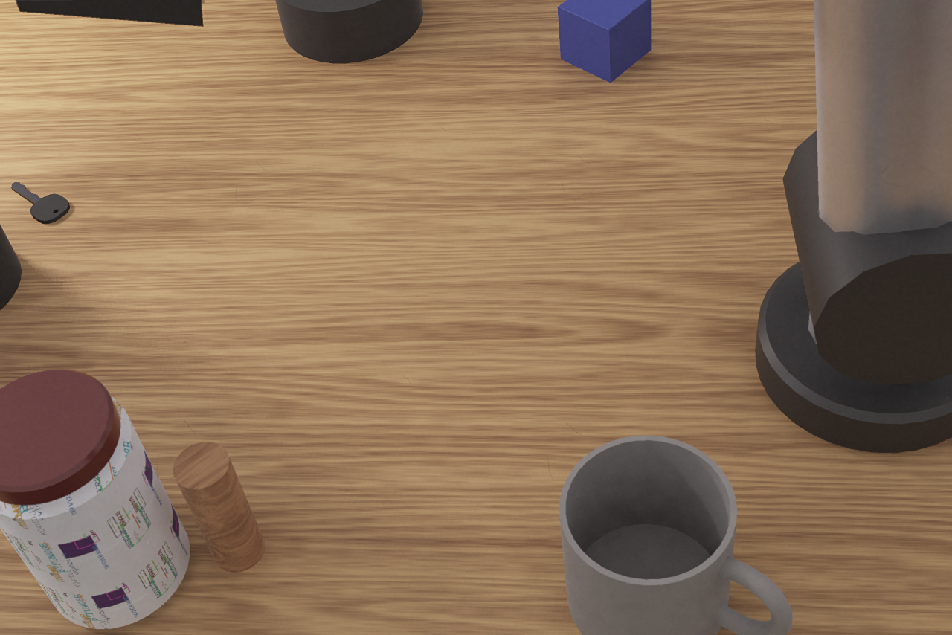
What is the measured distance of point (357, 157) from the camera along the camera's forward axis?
3.048 ft

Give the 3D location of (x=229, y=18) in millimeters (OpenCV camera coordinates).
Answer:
(-202, -244, 1058)

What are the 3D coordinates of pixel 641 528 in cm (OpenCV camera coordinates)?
(9.0, 11.4, 70.0)

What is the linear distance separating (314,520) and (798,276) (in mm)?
317

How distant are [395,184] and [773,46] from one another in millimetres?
305

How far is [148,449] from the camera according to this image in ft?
2.537

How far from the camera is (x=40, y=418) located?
62.2 cm

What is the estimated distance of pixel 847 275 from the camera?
0.632 meters

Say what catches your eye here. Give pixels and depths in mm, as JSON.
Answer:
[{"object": "jar", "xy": [85, 501], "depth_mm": 611}, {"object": "block", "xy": [605, 34], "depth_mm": 925}]

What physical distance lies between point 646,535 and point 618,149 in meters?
0.317

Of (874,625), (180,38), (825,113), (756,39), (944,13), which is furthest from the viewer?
(180,38)

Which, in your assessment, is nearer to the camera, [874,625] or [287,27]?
[874,625]

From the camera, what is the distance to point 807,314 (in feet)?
2.449

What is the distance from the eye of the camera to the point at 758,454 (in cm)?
72.8

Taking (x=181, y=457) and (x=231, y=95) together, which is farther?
(x=231, y=95)

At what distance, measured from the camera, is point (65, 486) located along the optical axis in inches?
23.70

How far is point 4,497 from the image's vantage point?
0.603 m

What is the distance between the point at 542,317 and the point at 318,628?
243 millimetres
